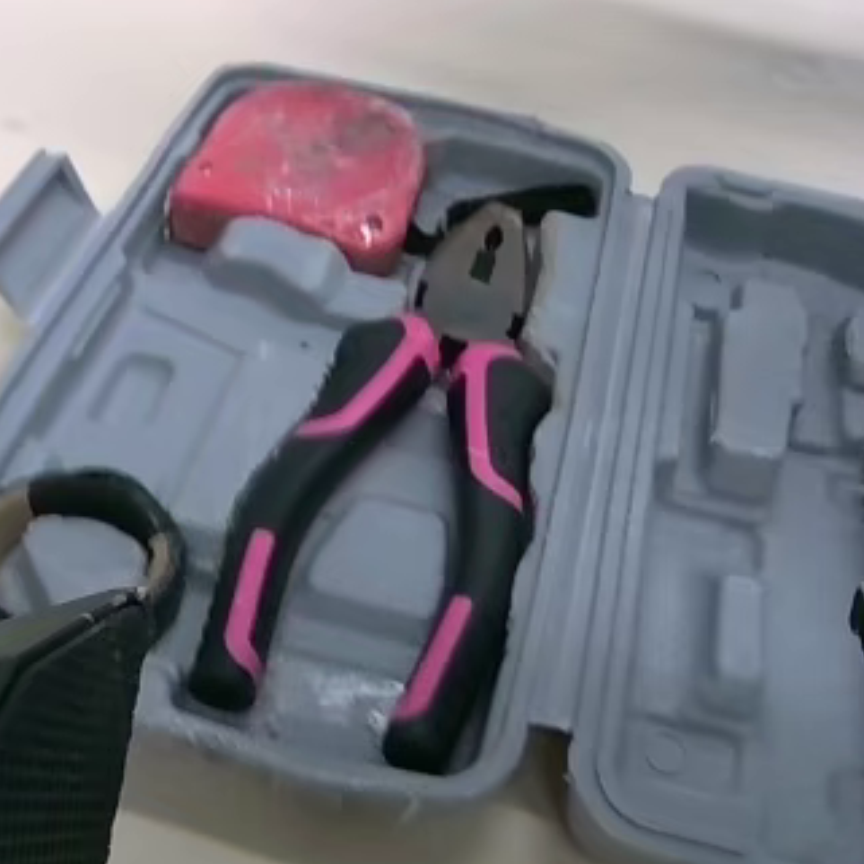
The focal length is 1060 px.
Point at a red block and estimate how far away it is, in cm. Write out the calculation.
Position in the image: (316, 157)
Opposite edges: (195, 156), (419, 189)
Apparent size = sqrt((419 - 195)^2 + (189 - 156)^2) = 226 px
True size ≈ 5.7 cm
Distance from the camera = focal length * true size / apparent size = 1060 * 5.7 / 226 = 26.7 cm
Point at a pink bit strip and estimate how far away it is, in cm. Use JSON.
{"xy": [418, 345], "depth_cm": 23.3}
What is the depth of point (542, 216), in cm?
27.9
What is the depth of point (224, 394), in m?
0.232
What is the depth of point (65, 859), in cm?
7.9
